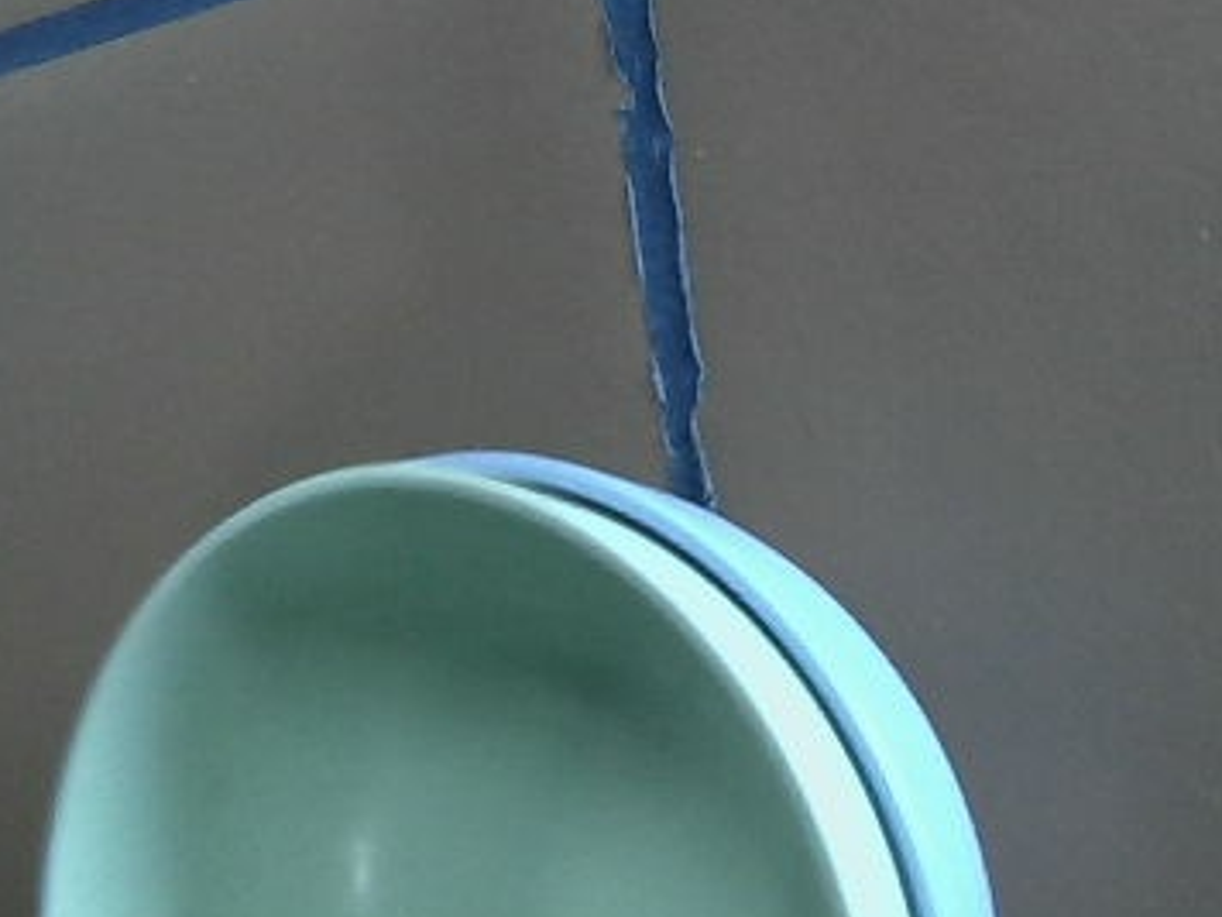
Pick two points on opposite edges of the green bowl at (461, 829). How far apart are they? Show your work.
Actual size ≈ 12.1 cm
Opposite edges: (56, 810), (873, 810)
Apparent size = 873 - 56 = 817 px
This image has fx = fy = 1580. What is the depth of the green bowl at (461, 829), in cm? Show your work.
Distance = focal length * actual size / apparent size = 1580 * 12.1 / 817 = 23.4 cm
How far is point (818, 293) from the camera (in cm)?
26.9
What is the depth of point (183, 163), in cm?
32.3
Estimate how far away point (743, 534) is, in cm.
26.8
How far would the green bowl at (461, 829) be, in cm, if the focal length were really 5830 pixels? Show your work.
Distance = focal length * actual size / apparent size = 5830 * 12.1 / 817 = 86.3 cm
